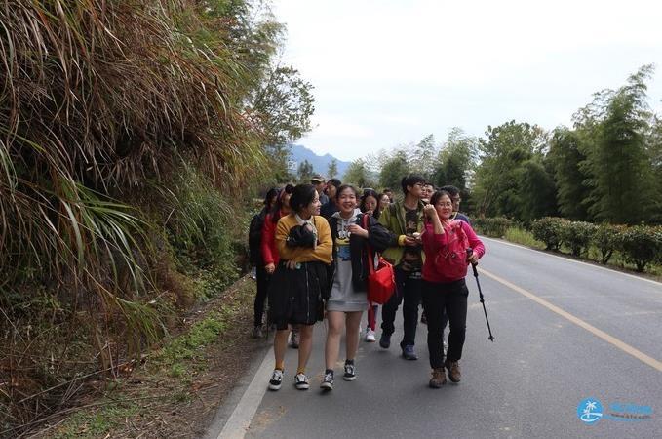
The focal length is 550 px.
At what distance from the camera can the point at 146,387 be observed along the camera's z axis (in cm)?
448

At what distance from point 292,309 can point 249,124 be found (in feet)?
5.95

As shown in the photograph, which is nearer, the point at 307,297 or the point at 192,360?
the point at 307,297

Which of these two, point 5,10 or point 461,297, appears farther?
point 461,297

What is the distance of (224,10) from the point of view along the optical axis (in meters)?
8.74

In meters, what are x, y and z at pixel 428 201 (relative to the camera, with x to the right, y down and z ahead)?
(0.99, -0.18, 5.57)

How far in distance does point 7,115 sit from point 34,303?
2.15m

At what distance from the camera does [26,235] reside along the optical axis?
297 cm

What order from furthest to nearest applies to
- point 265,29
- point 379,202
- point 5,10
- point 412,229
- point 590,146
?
point 590,146 > point 265,29 > point 379,202 > point 412,229 > point 5,10

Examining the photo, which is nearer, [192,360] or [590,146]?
[192,360]

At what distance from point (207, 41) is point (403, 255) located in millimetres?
2726

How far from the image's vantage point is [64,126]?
3467 millimetres

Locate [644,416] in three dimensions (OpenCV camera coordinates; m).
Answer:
(2.25, 1.41, 3.92)

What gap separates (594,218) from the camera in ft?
82.0

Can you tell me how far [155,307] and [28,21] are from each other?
3.46m

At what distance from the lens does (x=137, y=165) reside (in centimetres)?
427

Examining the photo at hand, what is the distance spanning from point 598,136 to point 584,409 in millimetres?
20550

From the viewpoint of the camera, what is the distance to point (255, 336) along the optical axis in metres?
6.26

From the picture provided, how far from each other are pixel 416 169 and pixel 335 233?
60.3 m

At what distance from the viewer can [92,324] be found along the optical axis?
3.50m

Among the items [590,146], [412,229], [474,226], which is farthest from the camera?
[474,226]

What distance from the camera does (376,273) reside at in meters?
4.64

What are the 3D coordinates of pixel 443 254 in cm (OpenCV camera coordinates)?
(93, 29, 453)
